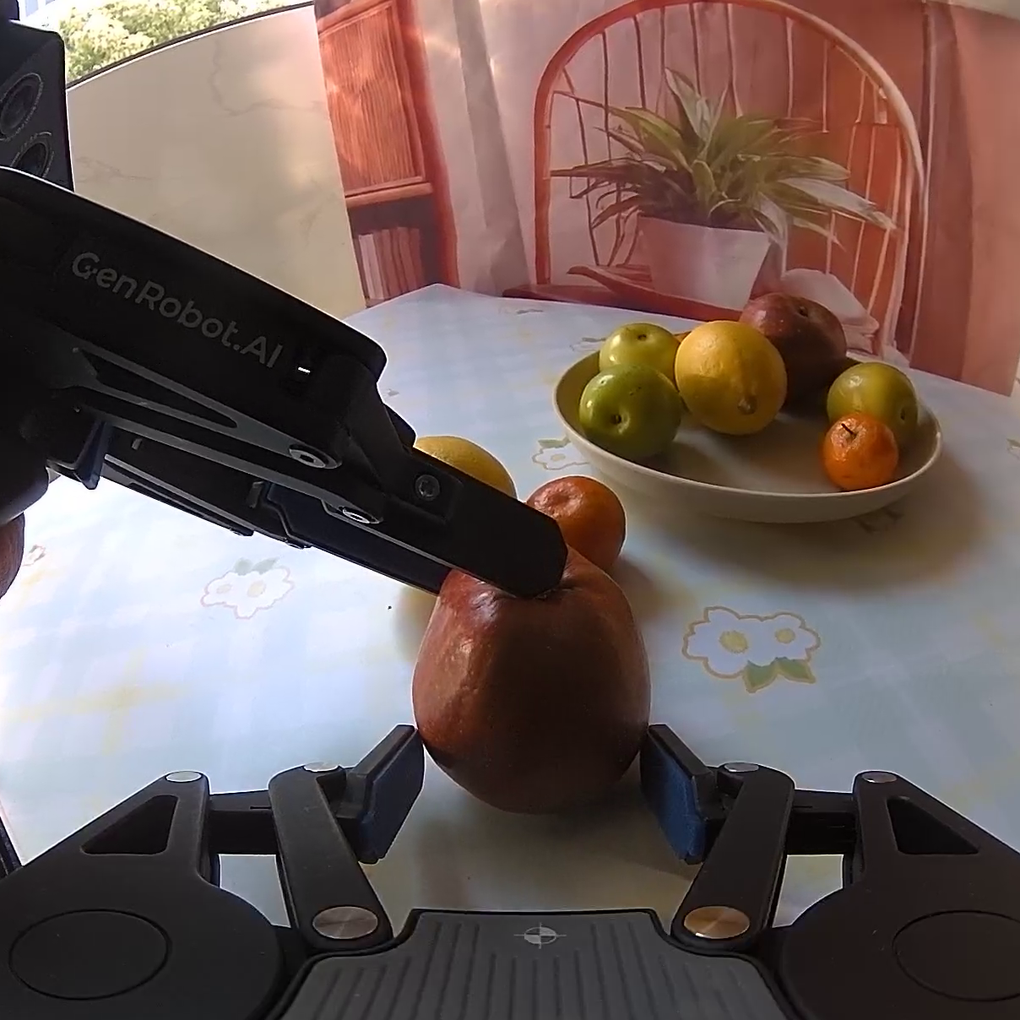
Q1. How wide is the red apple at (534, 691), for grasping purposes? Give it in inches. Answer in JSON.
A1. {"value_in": 2}

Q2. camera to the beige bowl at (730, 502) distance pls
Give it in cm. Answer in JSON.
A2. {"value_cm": 23}

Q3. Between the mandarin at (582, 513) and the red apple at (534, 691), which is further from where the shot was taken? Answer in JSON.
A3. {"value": "mandarin"}

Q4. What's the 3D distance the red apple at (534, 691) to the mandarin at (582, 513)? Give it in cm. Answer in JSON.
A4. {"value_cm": 11}

